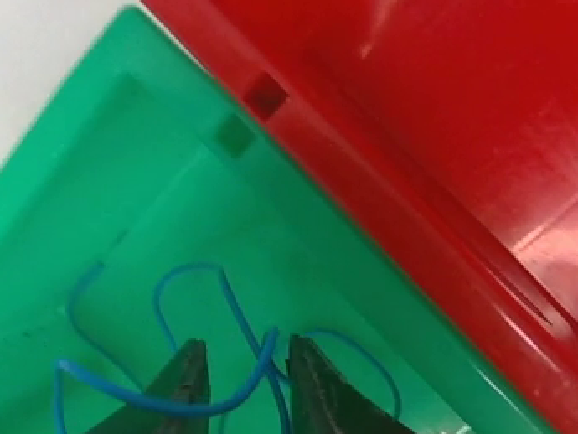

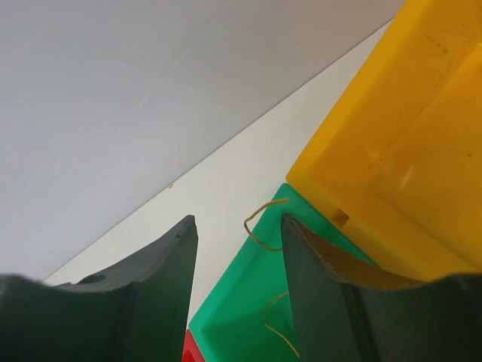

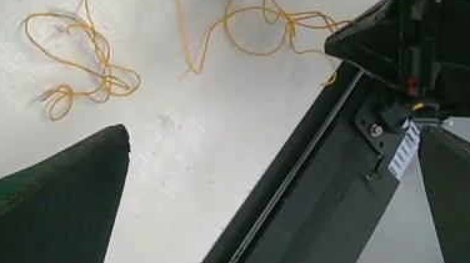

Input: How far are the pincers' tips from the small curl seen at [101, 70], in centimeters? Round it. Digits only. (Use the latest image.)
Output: 30
